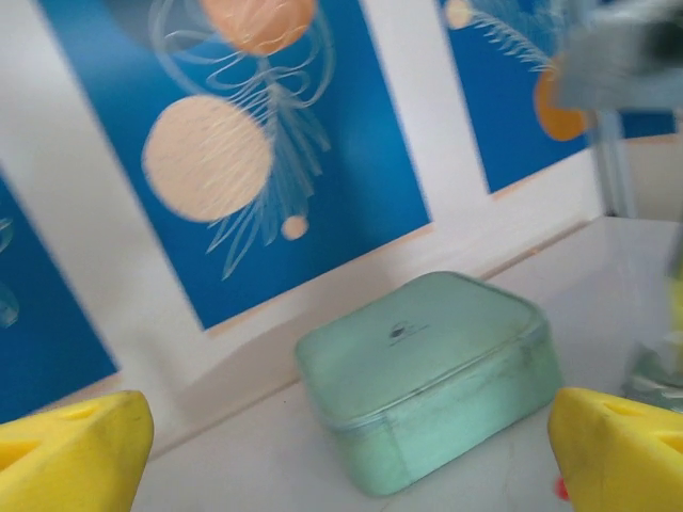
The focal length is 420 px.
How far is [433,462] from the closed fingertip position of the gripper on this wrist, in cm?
34.9

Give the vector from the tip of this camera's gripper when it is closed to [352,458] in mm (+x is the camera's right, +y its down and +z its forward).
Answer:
(8, 154, 295)

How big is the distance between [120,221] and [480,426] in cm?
51.2

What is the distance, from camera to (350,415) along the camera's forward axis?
381 millimetres

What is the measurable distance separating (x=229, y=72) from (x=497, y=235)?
534 millimetres

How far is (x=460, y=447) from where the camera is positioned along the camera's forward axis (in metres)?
0.398

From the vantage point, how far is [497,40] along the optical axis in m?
0.721

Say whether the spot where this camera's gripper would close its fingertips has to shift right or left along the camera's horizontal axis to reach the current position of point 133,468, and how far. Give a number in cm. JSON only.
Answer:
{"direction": "left", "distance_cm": 4.6}

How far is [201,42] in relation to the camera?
567mm

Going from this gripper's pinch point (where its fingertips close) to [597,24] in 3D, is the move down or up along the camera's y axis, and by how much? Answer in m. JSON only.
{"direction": "up", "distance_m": 0.095}

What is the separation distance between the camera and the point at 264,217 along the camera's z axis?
2.077 feet

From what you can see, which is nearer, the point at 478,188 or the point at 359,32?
the point at 359,32

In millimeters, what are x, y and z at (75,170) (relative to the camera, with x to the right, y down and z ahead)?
(-348, -111, 543)

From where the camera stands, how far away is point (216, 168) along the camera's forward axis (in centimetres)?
60.0

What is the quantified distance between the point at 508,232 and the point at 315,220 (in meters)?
0.376

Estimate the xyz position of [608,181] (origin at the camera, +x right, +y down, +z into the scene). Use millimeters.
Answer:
(531, -147, 828)

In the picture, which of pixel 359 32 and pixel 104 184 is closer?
pixel 104 184

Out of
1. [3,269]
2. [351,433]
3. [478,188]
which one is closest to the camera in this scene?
[351,433]

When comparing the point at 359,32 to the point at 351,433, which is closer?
the point at 351,433

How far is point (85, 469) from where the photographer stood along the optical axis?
0.073 meters

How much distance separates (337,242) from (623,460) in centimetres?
61.3

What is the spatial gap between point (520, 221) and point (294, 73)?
19.24 inches

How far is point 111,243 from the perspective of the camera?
0.569 meters

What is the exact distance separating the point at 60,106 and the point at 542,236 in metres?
0.816

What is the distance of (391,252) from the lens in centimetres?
71.1

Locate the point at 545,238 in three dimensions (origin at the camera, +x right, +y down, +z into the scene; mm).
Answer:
(399, -33, 818)

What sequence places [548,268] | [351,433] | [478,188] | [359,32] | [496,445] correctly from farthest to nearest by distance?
1. [478,188]
2. [548,268]
3. [359,32]
4. [496,445]
5. [351,433]
